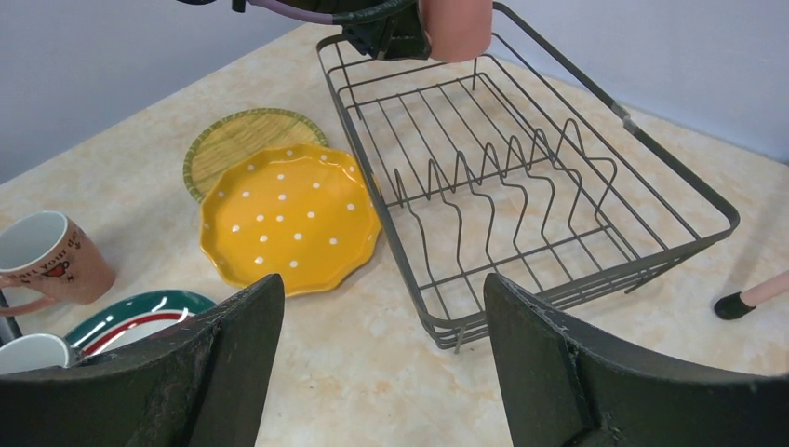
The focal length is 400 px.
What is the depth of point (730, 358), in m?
0.339
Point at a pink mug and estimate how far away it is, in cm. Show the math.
Pixel: (53, 263)
Edges: (44, 212), (58, 301)
Apparent span = √((58 − 44)² + (301 − 212)²) = 90 px
True span ≈ 8.8 cm
Distance = focal length × true span ÷ apparent span = 400 × 8.8 ÷ 90 = 39.1 cm
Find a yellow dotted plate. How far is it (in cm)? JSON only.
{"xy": [291, 225], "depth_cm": 43.6}
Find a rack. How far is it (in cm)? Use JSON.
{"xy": [511, 193], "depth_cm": 47.0}
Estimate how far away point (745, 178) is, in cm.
45.6
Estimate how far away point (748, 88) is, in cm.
47.5
